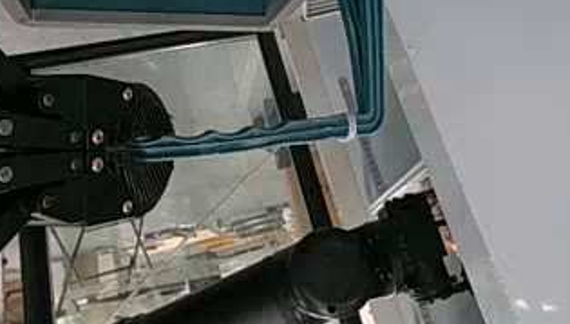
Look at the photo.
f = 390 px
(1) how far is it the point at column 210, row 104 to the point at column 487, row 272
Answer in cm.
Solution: Somewhere around 70.5 cm.
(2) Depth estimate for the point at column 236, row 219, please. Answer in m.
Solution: About 0.763 m.
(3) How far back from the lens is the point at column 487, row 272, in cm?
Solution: It's about 24.5 cm away.
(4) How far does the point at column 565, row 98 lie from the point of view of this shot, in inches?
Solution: It's 10.3 in away.
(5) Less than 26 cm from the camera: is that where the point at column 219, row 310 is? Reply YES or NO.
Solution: NO
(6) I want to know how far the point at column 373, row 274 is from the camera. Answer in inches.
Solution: It's 13.5 in away.
